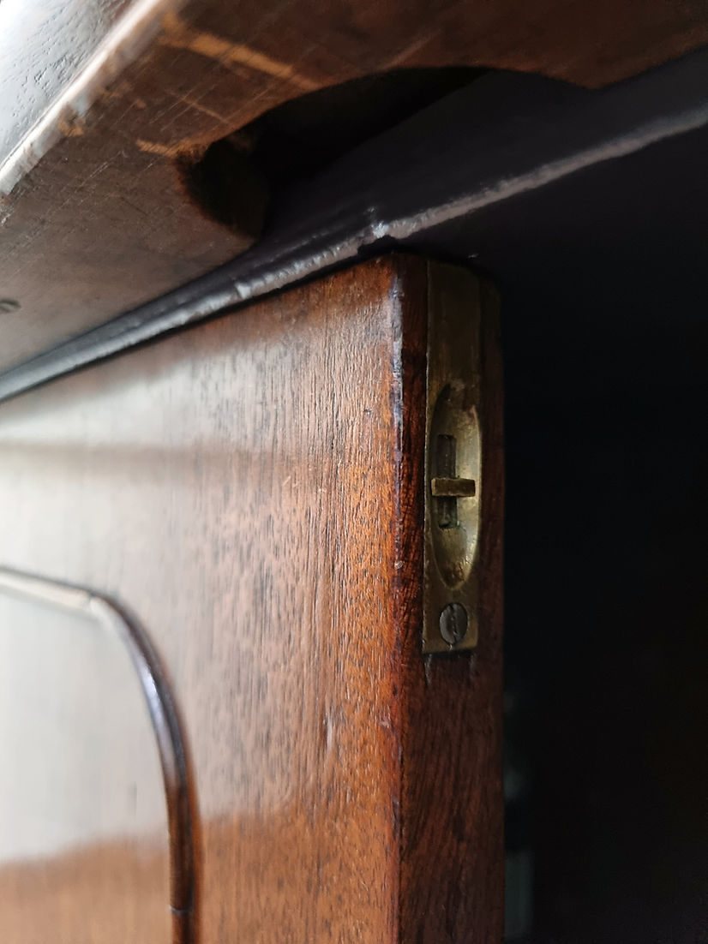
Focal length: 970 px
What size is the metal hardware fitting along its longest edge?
7.5 centimeters
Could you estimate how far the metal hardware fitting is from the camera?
19.2 centimeters
